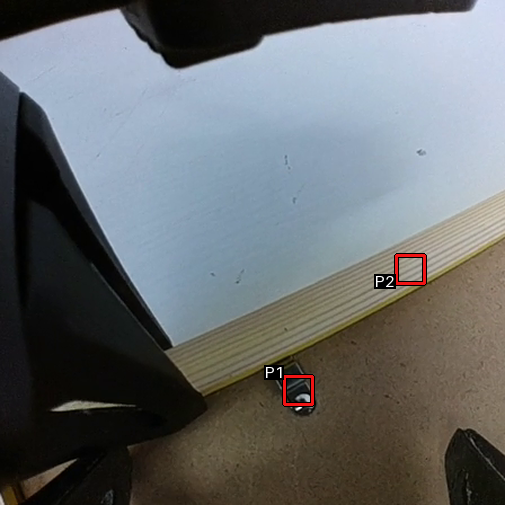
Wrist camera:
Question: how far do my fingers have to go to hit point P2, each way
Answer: Right: 4.4 cm; up: 2.7 cm; forward: 5.7 cm.

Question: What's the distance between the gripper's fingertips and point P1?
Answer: Around 2.5 cm.

